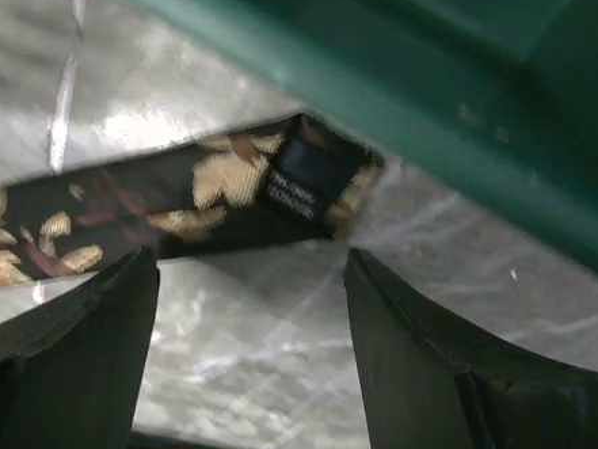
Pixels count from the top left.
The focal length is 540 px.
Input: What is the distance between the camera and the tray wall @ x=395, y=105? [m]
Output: 0.053 meters
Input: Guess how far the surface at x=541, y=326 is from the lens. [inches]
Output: 6.0 inches
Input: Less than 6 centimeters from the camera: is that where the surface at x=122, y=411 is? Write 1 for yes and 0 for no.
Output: 0
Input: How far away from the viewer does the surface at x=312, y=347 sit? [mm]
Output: 167 millimeters
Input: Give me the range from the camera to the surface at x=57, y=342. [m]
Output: 0.082 meters
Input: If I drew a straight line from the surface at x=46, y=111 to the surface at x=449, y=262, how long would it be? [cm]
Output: 12.2 centimeters
